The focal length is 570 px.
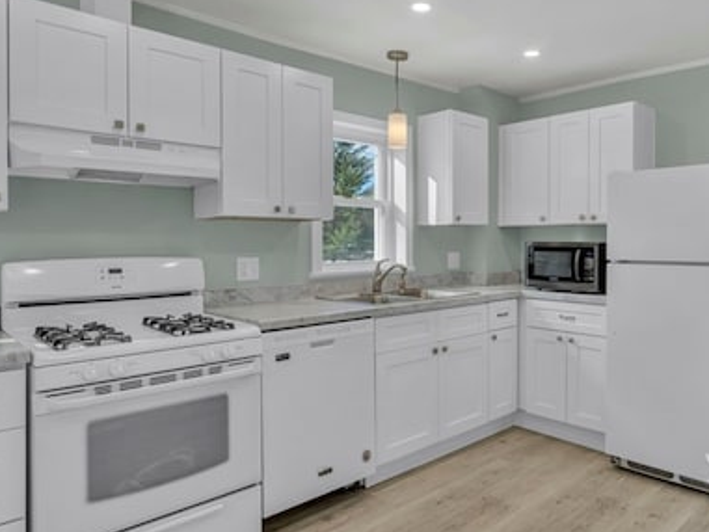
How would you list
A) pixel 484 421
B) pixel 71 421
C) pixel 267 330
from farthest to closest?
1. pixel 484 421
2. pixel 267 330
3. pixel 71 421

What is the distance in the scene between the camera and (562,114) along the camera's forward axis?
4.12m

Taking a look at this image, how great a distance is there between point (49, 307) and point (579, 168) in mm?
3205

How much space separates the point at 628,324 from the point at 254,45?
2652 millimetres

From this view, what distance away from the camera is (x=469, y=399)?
140 inches

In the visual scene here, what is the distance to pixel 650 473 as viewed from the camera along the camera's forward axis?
3.03 metres

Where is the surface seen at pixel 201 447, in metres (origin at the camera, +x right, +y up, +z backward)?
(-0.58, -0.71, -2.40)

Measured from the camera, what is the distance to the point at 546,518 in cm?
269

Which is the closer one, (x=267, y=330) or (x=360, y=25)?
(x=267, y=330)

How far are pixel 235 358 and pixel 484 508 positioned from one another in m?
1.45

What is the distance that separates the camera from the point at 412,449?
3.25m

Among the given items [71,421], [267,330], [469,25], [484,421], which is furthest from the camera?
[484,421]

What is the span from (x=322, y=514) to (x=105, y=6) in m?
2.53

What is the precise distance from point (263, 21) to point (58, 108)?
1243mm

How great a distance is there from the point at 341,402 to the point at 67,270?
135 centimetres

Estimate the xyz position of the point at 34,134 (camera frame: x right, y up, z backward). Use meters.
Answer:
(-1.21, 0.51, -2.41)

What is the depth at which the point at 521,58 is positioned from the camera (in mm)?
3622

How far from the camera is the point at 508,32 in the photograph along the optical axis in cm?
318

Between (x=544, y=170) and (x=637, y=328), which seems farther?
(x=544, y=170)

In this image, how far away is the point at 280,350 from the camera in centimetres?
268

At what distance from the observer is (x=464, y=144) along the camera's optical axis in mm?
4057

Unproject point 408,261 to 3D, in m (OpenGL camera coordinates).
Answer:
(0.40, 0.03, -4.12)

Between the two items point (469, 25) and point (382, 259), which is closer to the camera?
point (469, 25)
